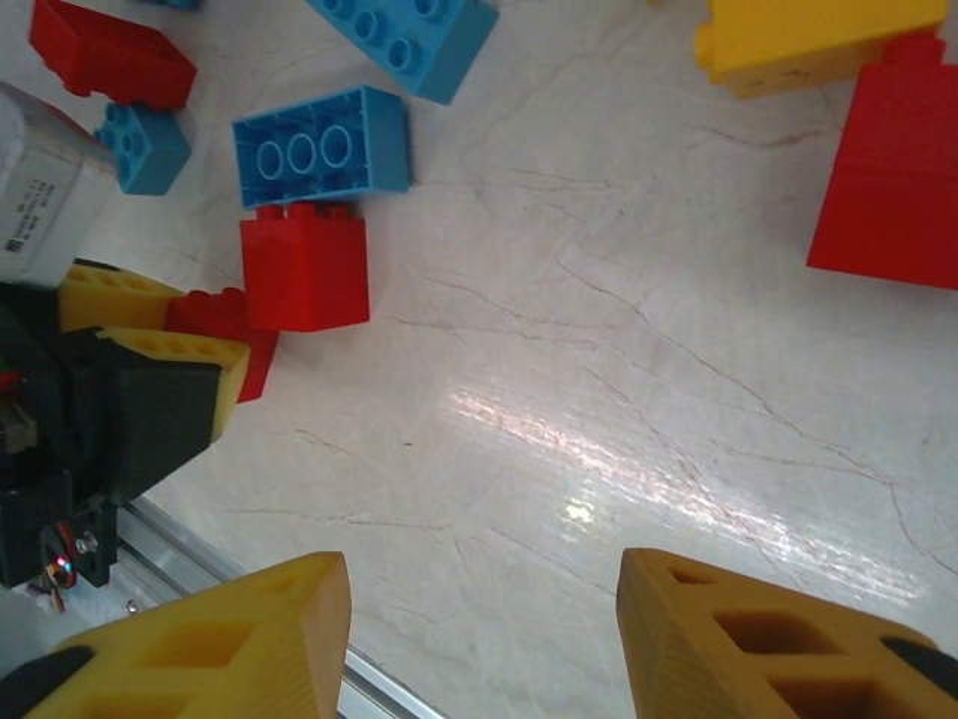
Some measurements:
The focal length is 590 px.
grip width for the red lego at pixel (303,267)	4.4cm
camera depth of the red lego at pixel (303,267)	19.6cm
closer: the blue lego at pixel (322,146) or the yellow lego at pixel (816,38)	the yellow lego
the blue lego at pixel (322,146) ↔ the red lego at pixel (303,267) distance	4.0cm
